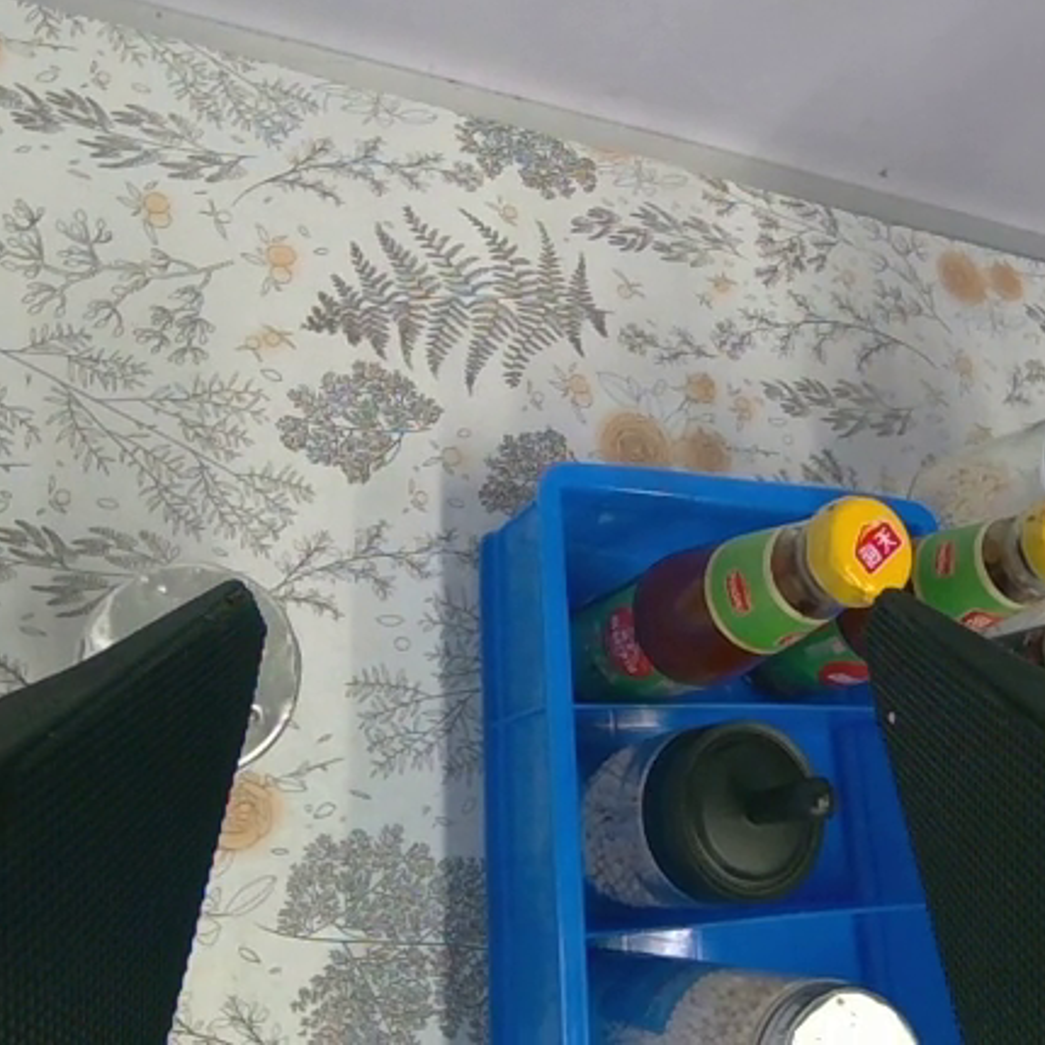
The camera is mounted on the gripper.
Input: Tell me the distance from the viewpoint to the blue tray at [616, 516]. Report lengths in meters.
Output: Approximately 0.441 m
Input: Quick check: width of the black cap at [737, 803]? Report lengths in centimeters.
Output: Approximately 6.4 cm
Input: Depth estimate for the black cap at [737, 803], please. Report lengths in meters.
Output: Approximately 0.354 m
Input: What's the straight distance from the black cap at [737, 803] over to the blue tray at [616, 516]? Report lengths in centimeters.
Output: Approximately 13.4 cm
